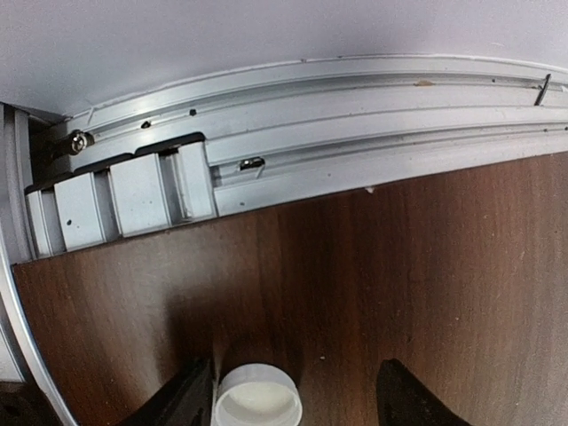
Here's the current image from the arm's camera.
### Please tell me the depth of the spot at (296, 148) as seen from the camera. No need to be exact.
approx. 11 cm

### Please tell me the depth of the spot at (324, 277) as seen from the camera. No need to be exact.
approx. 10 cm

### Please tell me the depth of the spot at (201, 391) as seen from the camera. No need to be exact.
approx. 7 cm

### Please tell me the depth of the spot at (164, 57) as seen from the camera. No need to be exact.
approx. 10 cm

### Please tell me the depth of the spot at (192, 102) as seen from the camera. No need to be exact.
approx. 13 cm

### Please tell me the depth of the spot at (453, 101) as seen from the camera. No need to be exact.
approx. 15 cm

